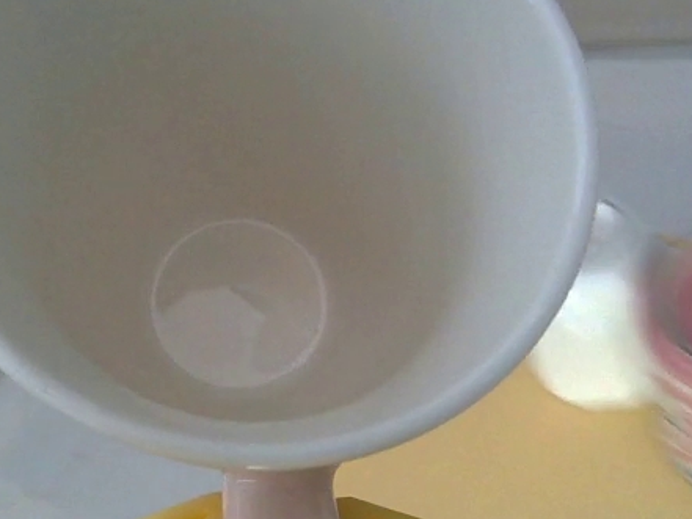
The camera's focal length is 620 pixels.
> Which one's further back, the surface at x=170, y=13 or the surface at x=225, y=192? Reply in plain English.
the surface at x=225, y=192
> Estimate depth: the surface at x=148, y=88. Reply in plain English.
0.104 m from the camera.
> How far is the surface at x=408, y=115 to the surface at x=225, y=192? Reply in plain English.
0.049 m or so.
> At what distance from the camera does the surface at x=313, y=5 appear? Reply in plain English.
About 0.096 m.
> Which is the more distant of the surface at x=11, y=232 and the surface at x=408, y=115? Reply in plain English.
It would be the surface at x=408, y=115.
